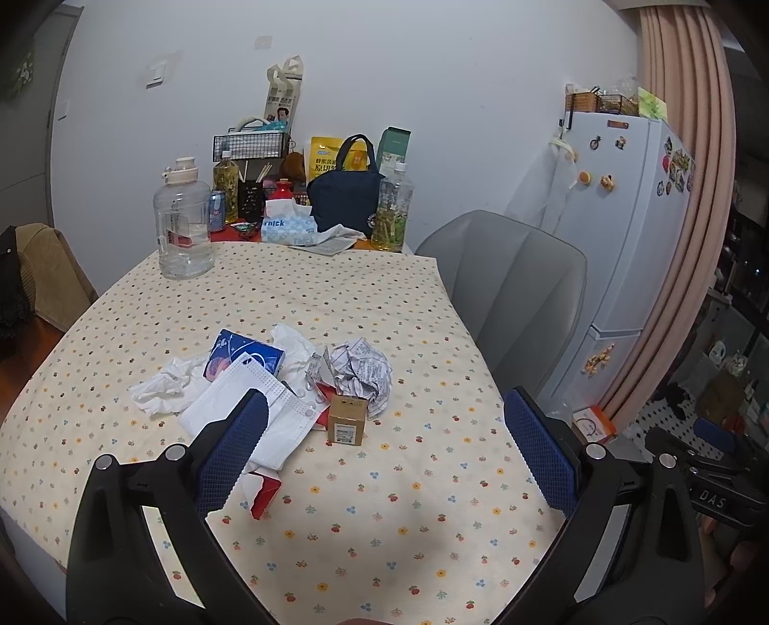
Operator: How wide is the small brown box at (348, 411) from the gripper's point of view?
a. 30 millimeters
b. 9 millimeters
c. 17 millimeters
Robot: a
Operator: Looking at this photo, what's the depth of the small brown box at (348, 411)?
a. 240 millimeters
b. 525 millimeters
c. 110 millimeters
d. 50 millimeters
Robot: a
